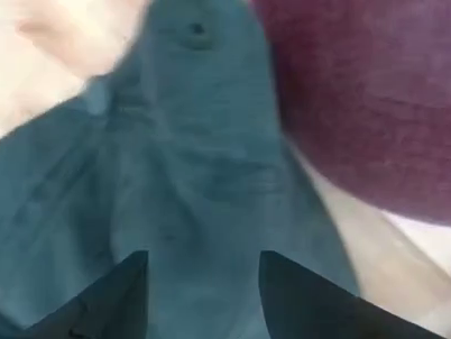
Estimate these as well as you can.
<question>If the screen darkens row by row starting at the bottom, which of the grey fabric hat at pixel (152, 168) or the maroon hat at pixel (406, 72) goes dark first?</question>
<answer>the grey fabric hat</answer>
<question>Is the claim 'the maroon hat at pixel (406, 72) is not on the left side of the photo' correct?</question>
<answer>yes</answer>
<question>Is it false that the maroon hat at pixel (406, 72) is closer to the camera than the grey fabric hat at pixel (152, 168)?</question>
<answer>no</answer>
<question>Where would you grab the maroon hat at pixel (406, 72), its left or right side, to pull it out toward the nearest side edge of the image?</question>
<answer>right</answer>
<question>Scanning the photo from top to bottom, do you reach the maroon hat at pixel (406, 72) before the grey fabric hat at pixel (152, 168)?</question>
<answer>yes</answer>
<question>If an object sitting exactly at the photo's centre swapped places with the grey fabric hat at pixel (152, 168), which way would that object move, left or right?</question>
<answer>left</answer>
